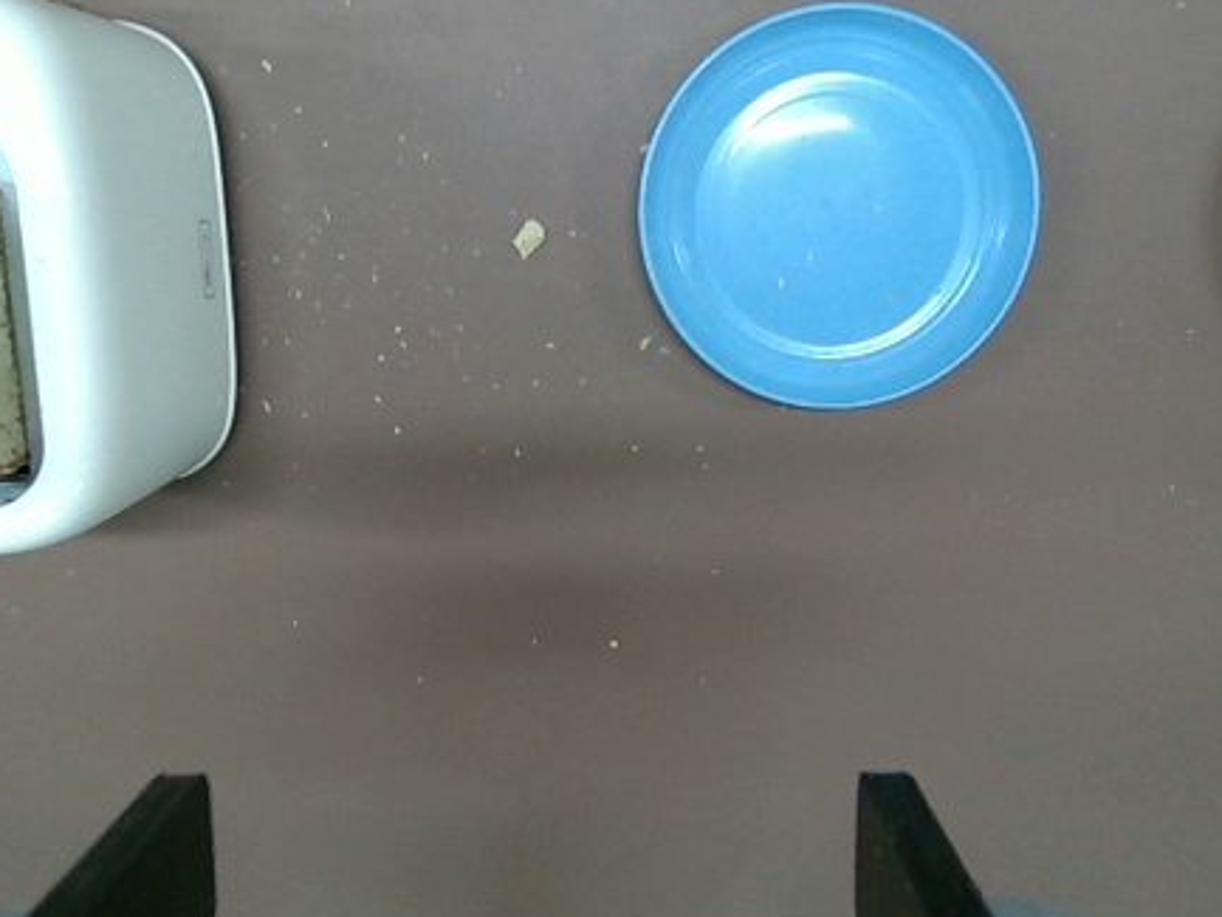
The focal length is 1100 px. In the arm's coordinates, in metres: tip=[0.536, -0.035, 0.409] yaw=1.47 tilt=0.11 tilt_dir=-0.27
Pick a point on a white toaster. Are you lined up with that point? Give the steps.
White toaster: pixel (119, 260)
Where the gripper would land: (602, 343)
Offset right in the picture ≈ -0.188 m
Offset up in the picture ≈ 0.059 m
Picture right, in the arm's axes = (cos(yaw), sin(yaw)) = (cos(1.47), sin(1.47)) = (0.101, 0.995)
Picture up, in the arm's axes = (-sin(yaw), cos(yaw)) = (-0.995, 0.101)
Move = offset right × picture right + offset up × picture up = -0.188 × (0.101, 0.995) + 0.059 × (-0.995, 0.101) = (-0.078, -0.181) m
New position = tip + move = (0.536, -0.035) + (-0.078, -0.181) = (0.458, -0.216) m
Distance to move = √((-0.078)² + (-0.181)²) = 0.197 m
Lined up (within 0.02 m)? 0.197 ≥ 0.02, so no
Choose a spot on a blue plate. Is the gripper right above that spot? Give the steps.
Blue plate: pixel (839, 204)
Where the gripper would land: (602, 343)
Offset right in the picture ≈ 0.122 m
Offset up in the picture ≈ 0.071 m
Picture right, in the arm's axes = (cos(yaw), sin(yaw)) = (cos(1.47), sin(1.47)) = (0.101, 0.995)
Picture up, in the arm's axes = (-sin(yaw), cos(yaw)) = (-0.995, 0.101)
Move = offset right × picture right + offset up × picture up = 0.122 × (0.101, 0.995) + 0.071 × (-0.995, 0.101) = (-0.058, 0.129) m
New position = tip + move = (0.536, -0.035) + (-0.058, 0.129) = (0.478, 0.094) m
Distance to move = √((-0.058)² + 0.129²) = 0.141 m
Lined up (within 0.02 m)? 0.141 ≥ 0.02, so no
